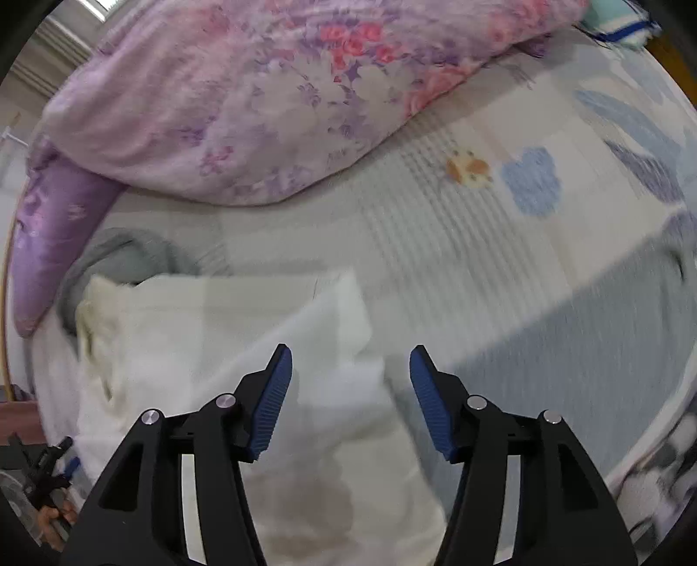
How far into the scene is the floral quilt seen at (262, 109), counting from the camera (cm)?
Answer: Approx. 18.5 centimeters
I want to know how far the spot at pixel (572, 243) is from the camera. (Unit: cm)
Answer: Approx. 17.1 centimeters
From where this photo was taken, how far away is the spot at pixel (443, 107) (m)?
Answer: Approx. 0.211 meters
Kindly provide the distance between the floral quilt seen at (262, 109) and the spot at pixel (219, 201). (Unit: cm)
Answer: Approx. 9.9 centimeters
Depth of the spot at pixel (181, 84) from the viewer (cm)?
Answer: Approx. 15.3 centimeters
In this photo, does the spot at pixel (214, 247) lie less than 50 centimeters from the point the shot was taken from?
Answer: Yes
